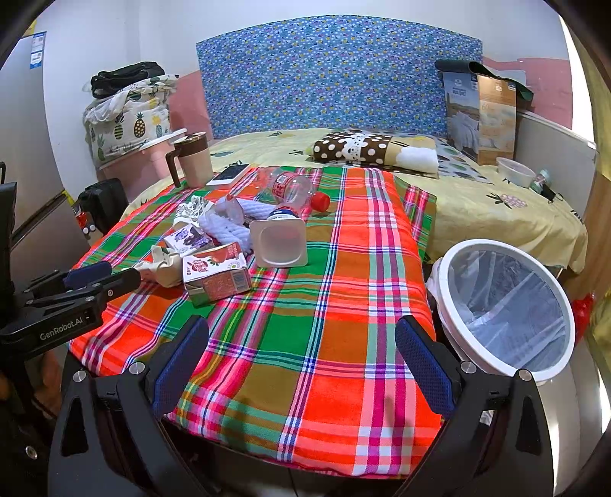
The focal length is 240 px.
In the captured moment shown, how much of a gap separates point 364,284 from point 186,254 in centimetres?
20.9

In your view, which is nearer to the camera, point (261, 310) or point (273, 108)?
point (261, 310)

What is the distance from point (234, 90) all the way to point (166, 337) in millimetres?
1626

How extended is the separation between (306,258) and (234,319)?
0.109m

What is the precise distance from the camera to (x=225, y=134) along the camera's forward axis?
147.7 cm

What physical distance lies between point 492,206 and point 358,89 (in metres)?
1.097

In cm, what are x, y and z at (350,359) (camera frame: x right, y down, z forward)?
(4.3, 8.8, 18.0)

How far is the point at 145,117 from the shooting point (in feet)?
2.813

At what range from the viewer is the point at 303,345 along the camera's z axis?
193mm

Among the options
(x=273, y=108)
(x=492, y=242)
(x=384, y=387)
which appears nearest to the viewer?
(x=384, y=387)

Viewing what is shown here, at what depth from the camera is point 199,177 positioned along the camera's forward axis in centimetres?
53.0

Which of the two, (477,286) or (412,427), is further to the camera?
(477,286)

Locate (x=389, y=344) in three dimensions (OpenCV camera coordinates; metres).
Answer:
(0.080, 0.079, 0.186)

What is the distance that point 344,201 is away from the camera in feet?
1.293

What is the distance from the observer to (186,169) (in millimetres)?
510

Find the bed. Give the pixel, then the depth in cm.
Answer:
(477, 214), 52.7 cm

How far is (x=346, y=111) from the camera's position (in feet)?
4.144

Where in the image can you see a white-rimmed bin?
[508, 306]

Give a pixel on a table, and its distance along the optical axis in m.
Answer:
(306, 344), 0.195 m

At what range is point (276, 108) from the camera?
1.323 meters
